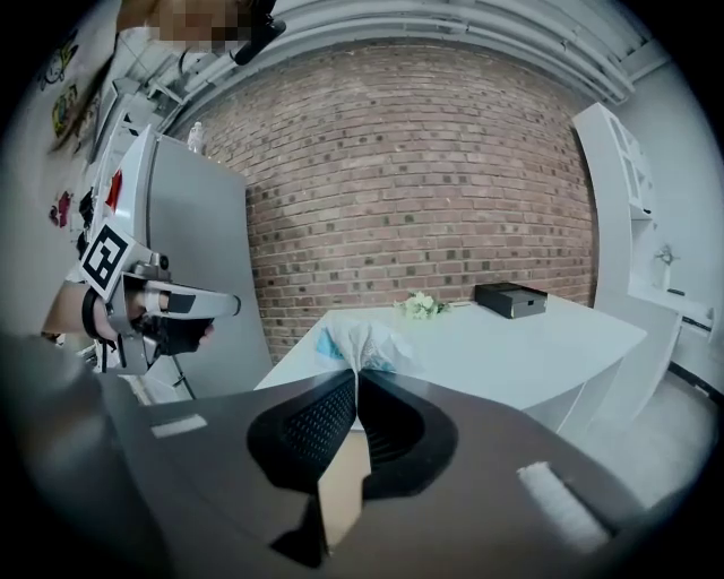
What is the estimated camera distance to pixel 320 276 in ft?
2.74

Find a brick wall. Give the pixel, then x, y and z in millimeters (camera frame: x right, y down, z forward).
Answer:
(430, 171), at (323, -541, 663)

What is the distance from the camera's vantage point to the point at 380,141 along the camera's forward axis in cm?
66.2

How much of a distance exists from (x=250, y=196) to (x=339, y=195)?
1.747ft

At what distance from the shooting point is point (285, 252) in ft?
2.74

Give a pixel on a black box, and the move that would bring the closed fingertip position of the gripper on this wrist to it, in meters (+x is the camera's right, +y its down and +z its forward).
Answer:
(511,300), offset (0.543, -0.012, 0.381)

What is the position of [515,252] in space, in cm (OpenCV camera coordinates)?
(78.1, -18.1, 67.7)

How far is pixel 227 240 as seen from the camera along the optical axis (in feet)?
2.10

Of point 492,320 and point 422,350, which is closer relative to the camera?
point 422,350

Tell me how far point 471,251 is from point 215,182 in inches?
46.87

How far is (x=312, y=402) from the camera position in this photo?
6.8 centimetres

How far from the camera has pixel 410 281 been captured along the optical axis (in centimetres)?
78.1

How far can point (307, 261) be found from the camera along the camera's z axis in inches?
32.62

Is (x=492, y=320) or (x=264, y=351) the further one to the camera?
(x=264, y=351)

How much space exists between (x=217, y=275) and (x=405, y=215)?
2.792 feet

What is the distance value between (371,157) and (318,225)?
413 millimetres

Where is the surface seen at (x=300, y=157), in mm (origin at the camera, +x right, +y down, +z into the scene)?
(-306, -671, 723)

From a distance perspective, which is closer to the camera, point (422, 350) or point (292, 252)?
point (422, 350)

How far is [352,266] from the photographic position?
0.80m
